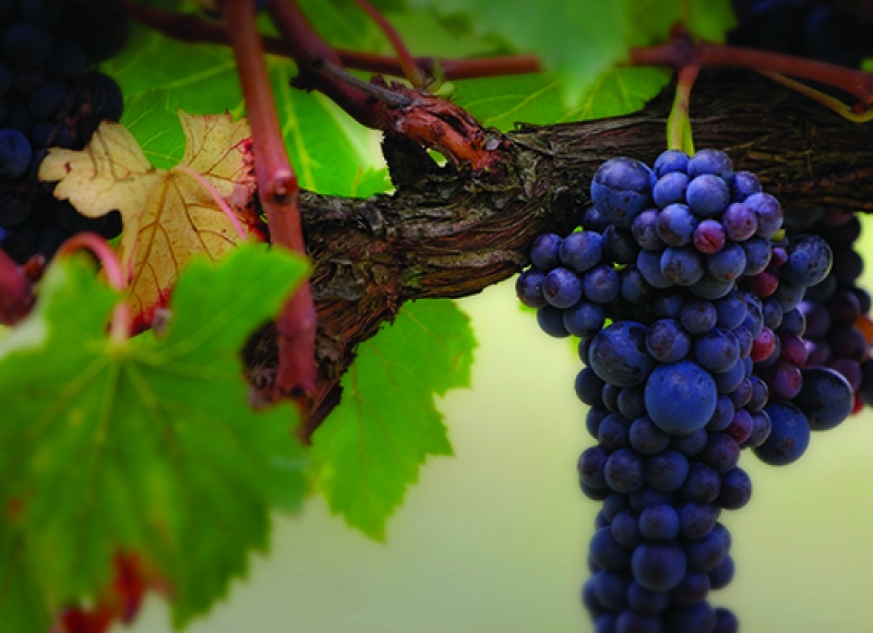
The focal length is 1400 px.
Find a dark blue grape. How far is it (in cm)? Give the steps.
Position in the image: (680, 396)
Edge pixels: (674, 362), (686, 433)
Size in pixels = √((686 - 674)² + (433 - 362)²) = 72 px
Actual size ≈ 1.8 cm
Distance from the camera = focal length × actual size / size in pixels = 1400 × 1.8 / 72 = 35.0 cm
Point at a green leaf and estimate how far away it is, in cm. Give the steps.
Position in the image: (391, 414)
Edge pixels: (343, 514), (447, 300)
Size in pixels = √((447 - 343)² + (514 - 300)²) = 238 px
Actual size ≈ 7.5 cm
Distance from the camera = focal length × actual size / size in pixels = 1400 × 7.5 / 238 = 44.1 cm
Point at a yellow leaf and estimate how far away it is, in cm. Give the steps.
Position in the image: (162, 199)
Edge pixels: (57, 196), (251, 199)
Size in pixels = √((251 - 57)² + (199 - 196)²) = 194 px
Actual size ≈ 5.1 cm
Distance from the camera = focal length × actual size / size in pixels = 1400 × 5.1 / 194 = 36.8 cm
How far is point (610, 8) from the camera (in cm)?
31.6
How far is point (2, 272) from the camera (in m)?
0.317
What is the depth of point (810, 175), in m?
0.399
